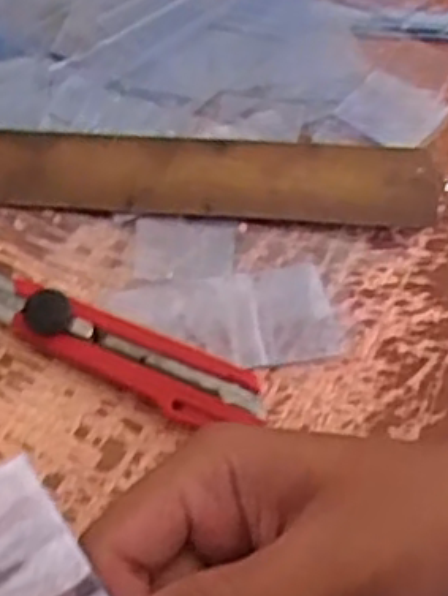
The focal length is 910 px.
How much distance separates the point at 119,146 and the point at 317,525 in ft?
0.912

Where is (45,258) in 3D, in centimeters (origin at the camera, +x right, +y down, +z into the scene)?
(-8.7, -1.9, 43.8)

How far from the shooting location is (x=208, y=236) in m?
0.453

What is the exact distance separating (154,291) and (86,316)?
0.131 feet

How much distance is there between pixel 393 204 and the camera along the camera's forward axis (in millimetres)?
465

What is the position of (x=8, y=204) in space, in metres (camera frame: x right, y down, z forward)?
(-0.109, -0.048, 0.456)

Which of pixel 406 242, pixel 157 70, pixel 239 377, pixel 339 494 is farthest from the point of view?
pixel 157 70

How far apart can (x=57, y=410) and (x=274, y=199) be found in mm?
155

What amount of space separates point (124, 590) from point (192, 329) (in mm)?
180

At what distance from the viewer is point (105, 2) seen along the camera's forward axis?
21.84 inches

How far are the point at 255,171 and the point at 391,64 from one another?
13.2cm

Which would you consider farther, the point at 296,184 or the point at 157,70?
the point at 157,70

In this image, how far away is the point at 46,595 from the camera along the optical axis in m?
0.244

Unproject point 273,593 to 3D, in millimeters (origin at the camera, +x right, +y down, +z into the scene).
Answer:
(13, 77, 237)

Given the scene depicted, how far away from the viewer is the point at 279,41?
543mm

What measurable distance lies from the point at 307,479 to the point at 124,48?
338mm

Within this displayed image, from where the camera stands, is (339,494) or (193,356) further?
(193,356)

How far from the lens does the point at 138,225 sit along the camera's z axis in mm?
454

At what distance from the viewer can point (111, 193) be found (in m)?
0.458

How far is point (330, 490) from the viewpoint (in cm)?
25.4

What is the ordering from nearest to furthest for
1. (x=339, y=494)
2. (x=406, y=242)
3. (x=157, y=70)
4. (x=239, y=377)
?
(x=339, y=494) → (x=239, y=377) → (x=406, y=242) → (x=157, y=70)

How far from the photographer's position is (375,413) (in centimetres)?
39.9

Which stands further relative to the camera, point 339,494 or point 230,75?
point 230,75
